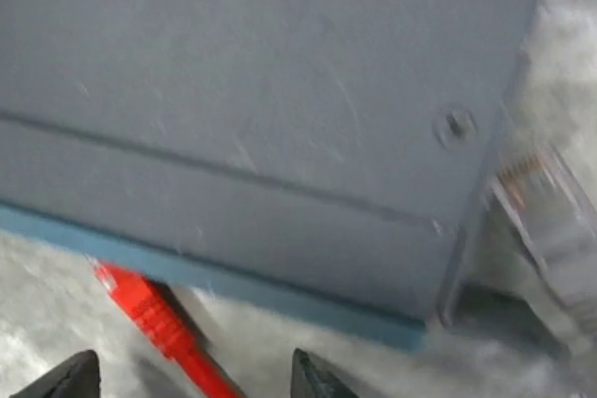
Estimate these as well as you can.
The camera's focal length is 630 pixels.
How far are the pincers' tips from the red plug near 145,305 (cm)? Roughly is fine. Use a full sentence.

The distance separating the red plug near 145,305 from the fingertips is 2 cm.

How far do the fingertips need to slide left or right to match up with the grey plug near 564,238 (cm)? Roughly is fine. Use a full sentence.

The side offset from the fingertips to the grey plug near 564,238 works out to 8 cm to the right.

What's the approach-axis offset to the grey plug near 564,238 from the fingertips (cm)? Roughly is fine. Use a full sentence.

The axial distance from the jaws to the grey plug near 564,238 is 1 cm.

